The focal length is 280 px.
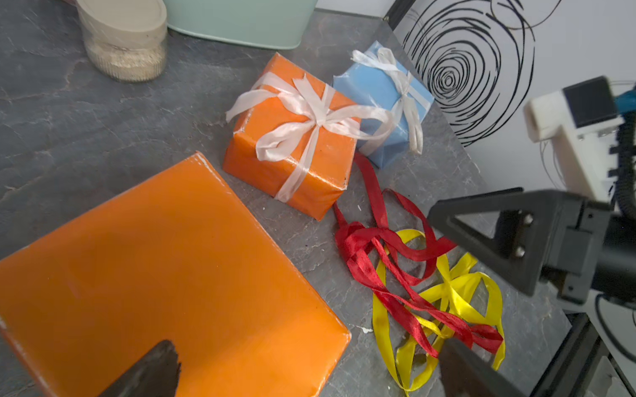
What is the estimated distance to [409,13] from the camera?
700 millimetres

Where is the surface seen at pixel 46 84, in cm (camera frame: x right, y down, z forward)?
(-28.3, -11.2, 27.9)

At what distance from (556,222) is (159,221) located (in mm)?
254

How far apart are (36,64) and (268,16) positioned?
0.271 meters

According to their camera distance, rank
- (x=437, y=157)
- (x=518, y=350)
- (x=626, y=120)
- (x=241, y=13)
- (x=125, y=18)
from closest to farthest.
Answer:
1. (x=626, y=120)
2. (x=125, y=18)
3. (x=241, y=13)
4. (x=518, y=350)
5. (x=437, y=157)

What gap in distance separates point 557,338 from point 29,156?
761 mm

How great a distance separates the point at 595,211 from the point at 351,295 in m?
0.237

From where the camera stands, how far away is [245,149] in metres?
0.288

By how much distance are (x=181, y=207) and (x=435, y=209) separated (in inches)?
7.48

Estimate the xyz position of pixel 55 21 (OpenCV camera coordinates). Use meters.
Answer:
(-0.303, -0.192, 0.308)

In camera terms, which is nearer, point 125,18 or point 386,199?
point 125,18

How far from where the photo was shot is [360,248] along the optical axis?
367 mm

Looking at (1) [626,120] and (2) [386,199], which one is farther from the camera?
(2) [386,199]

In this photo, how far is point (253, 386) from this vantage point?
173mm

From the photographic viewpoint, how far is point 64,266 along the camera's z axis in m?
0.150

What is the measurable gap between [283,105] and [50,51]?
10.28 inches

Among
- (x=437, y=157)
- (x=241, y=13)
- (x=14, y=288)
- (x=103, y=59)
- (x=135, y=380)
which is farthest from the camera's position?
(x=437, y=157)

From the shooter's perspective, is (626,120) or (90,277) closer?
(90,277)

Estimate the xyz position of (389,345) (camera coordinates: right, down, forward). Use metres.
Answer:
(0.081, 0.157, 0.330)

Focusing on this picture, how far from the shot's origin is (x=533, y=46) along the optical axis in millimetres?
529

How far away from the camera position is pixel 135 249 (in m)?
0.169

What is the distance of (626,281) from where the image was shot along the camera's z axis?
0.198 meters

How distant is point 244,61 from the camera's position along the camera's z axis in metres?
0.418
